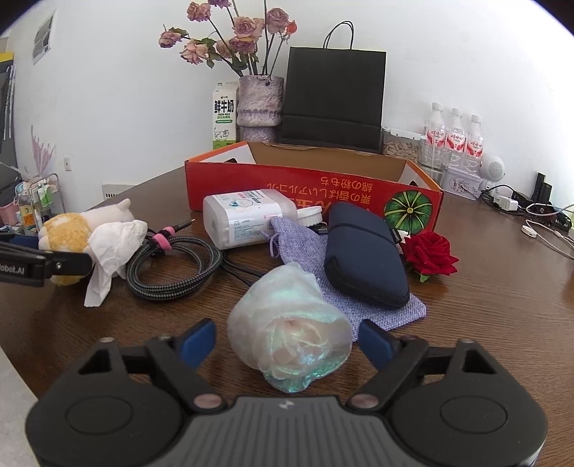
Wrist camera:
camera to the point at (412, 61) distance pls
20.7 inches.
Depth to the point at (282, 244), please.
9.1 inches.
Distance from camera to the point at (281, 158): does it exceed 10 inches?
Yes.
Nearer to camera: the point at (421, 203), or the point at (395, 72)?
The point at (421, 203).
